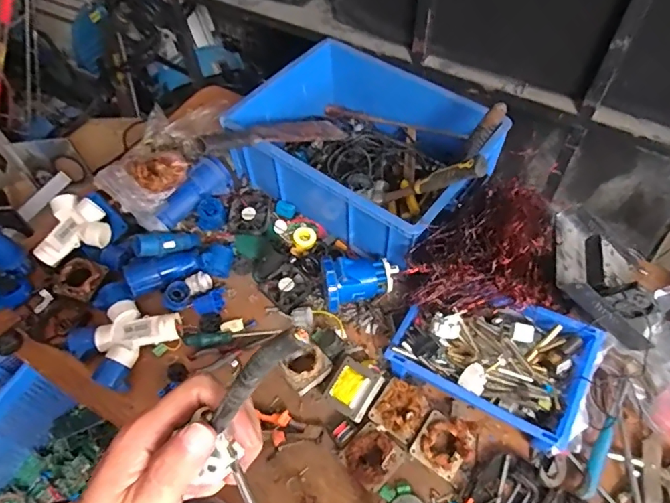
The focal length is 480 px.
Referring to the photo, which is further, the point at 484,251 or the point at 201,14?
the point at 201,14

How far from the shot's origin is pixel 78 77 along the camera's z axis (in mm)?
2227

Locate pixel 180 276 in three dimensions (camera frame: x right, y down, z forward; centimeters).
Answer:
(-30.2, 5.1, 95.4)

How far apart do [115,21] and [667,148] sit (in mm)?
1814

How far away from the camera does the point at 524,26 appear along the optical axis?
0.965m

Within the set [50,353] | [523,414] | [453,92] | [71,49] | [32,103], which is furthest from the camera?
[71,49]

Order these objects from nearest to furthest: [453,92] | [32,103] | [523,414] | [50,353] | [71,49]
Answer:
[523,414], [50,353], [453,92], [32,103], [71,49]

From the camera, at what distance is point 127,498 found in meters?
0.231

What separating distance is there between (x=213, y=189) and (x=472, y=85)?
1.973ft

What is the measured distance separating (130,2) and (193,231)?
1166 mm

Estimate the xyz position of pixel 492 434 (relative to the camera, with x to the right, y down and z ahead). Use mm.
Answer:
(270, 314, 790)

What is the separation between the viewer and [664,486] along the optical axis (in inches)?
27.96

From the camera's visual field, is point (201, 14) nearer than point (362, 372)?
No

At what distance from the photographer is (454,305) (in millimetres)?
835

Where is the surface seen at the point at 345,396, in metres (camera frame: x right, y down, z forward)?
(0.019, 0.241, 0.783)

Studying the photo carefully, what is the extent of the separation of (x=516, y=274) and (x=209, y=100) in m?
0.861

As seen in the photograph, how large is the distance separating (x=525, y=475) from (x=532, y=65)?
0.799 metres

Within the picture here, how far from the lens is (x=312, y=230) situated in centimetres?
100.9

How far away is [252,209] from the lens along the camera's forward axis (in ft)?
3.360

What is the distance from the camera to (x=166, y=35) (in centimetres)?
172.8

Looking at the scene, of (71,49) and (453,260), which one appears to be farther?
(71,49)

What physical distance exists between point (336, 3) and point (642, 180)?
0.889 m

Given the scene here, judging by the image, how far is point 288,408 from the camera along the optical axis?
839 mm
